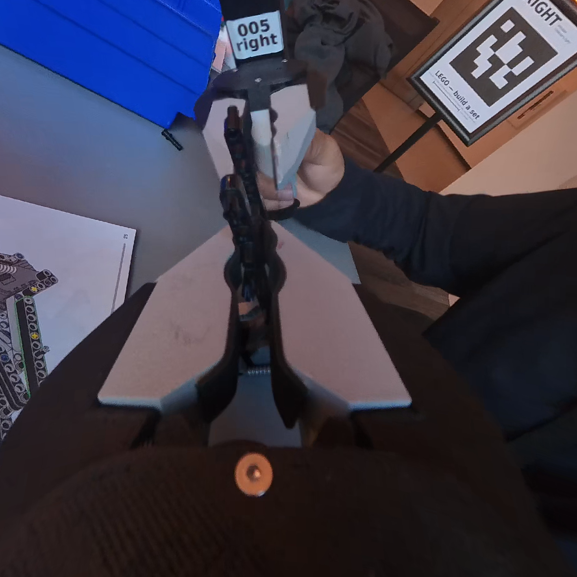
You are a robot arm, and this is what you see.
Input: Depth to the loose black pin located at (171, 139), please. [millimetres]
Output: 290 mm.
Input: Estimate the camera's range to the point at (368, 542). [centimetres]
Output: 4.9 cm.
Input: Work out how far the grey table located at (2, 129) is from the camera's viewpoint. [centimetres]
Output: 19.3 cm.
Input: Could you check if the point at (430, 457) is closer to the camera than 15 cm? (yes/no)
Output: Yes.
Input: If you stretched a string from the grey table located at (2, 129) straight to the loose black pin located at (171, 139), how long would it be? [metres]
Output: 0.135 m.
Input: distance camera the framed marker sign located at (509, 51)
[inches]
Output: 29.3 in.
